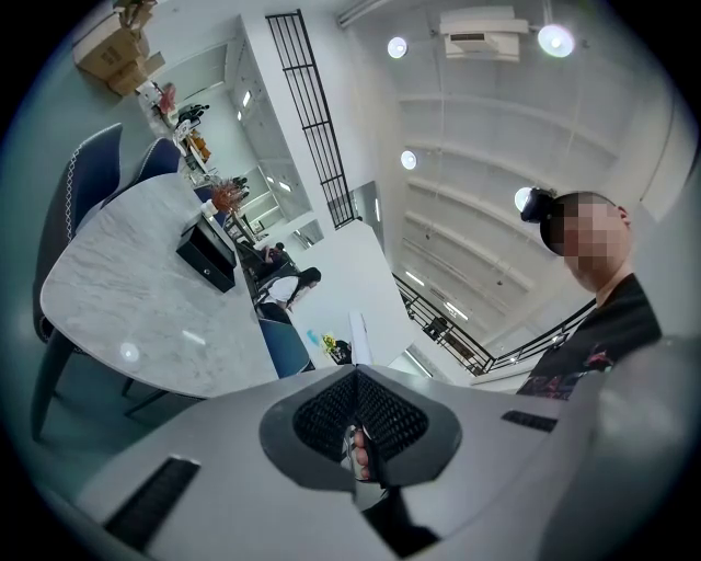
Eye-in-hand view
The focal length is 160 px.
Need depth of the spot at (472, 191) from the camera.
3.56 meters

Tell which is farther away: the spot at (455, 167) or the spot at (410, 201).
the spot at (410, 201)

distance camera the spot at (439, 189)
4.30 meters

Is it more than 2.2 meters from the camera to the spot at (496, 265)?
yep

What's the distance to the spot at (461, 231) from the camera position?
4.67 meters

distance from the spot at (461, 231) to the spot at (439, 189)?
1.53 meters

